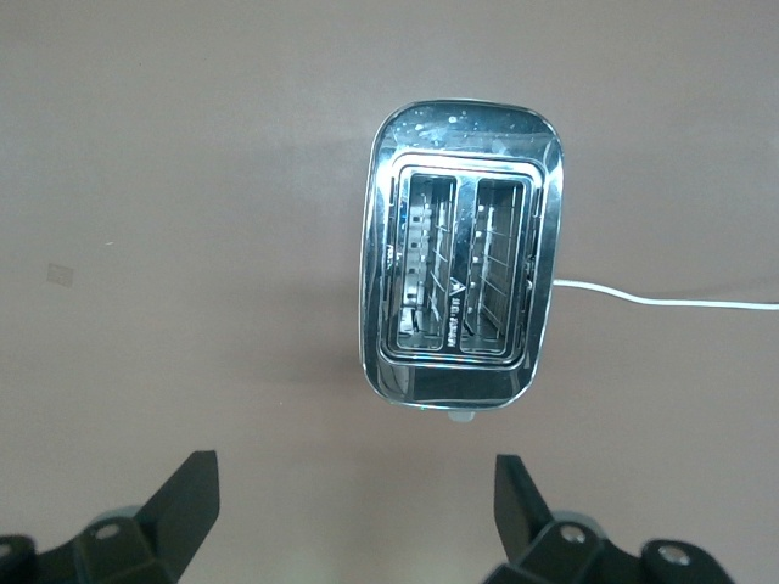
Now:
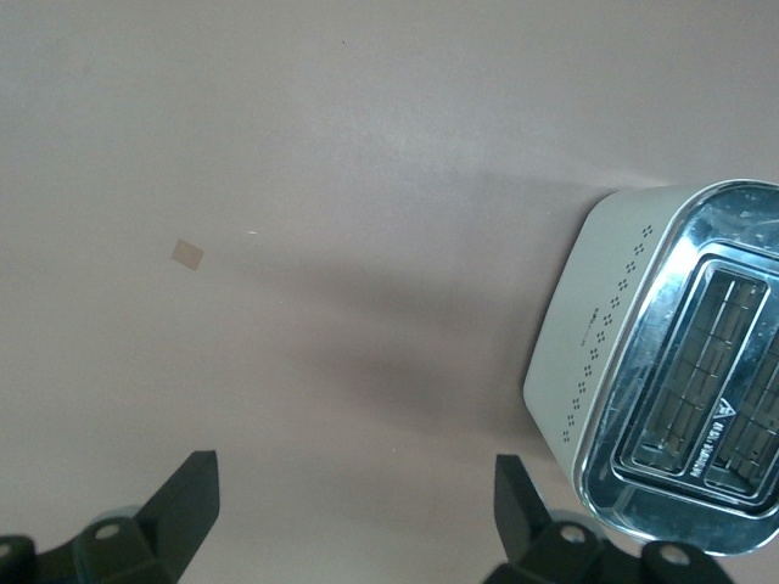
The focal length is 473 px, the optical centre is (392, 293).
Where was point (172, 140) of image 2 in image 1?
[19, 180]
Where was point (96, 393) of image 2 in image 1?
[14, 414]
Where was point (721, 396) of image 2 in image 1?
[450, 275]
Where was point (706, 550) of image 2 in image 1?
[479, 405]
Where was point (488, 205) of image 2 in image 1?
[299, 173]
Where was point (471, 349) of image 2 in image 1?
[320, 300]
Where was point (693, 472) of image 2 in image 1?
[449, 343]
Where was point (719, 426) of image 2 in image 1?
[457, 300]
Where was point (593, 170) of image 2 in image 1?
[378, 123]
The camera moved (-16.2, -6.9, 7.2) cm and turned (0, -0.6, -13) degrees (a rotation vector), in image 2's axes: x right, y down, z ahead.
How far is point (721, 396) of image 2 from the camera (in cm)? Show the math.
Same point in image 1: (450, 275)
Lens distortion: small
With the camera's turn undone = (450, 275) rotated by (0, 0.6, 13) degrees = (458, 289)
Parallax in x = 458 - 721 = -263 px
Pixels from centre = 458 - 392 = 66 px
Depth = (focal length × move right - pixels from centre × move ahead) / parallax = (473 × (-16.2) - 66 × 7.2) / (-263) = (-7662.6 - 475.2) / (-263) = -8137.8 / (-263) = 30.9 cm
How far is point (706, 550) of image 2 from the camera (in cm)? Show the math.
Same point in image 1: (479, 405)
Lens distortion: small
With the camera's turn undone = (479, 405) rotated by (0, 0.6, 13) degrees = (457, 422)
Parallax in x = 457 - 706 = -249 px
Pixels from centre = 457 - 392 = 65 px
Depth = (focal length × move right - pixels from centre × move ahead) / parallax = (473 × (-16.2) - 65 × 7.2) / (-249) = (-7662.6 - 468) / (-249) = -8130.6 / (-249) = 32.7 cm
